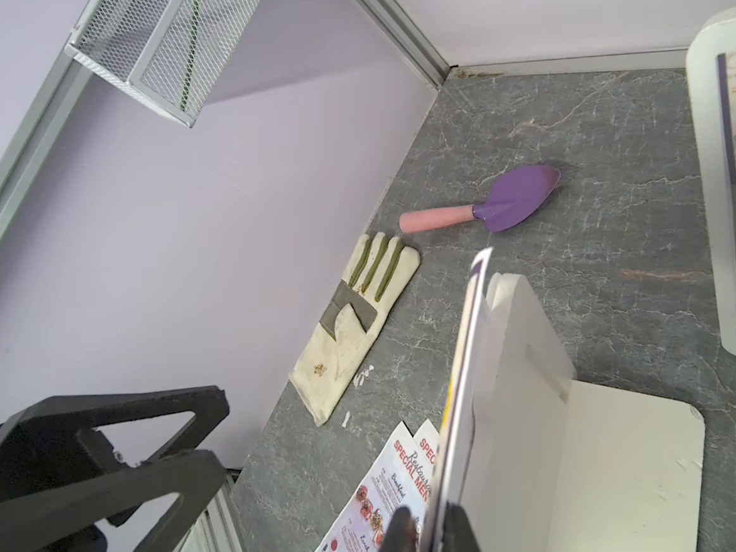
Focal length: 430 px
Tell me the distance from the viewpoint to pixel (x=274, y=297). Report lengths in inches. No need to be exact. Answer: 27 inches
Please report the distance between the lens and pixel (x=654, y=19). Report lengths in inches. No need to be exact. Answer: 15 inches
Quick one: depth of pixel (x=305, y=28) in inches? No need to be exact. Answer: 24 inches
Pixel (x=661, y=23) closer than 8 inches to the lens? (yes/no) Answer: no
